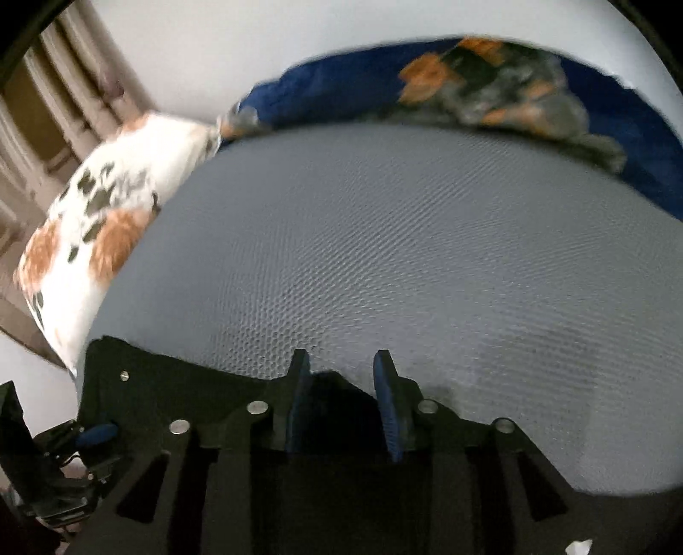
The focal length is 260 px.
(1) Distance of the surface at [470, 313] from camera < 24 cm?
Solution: yes
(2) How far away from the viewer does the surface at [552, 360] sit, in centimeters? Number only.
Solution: 12.0
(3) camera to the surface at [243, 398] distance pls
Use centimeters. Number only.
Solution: 15.8
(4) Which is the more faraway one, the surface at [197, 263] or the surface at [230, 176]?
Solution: surface at [230, 176]
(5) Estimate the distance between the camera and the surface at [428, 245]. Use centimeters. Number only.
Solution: 18.8
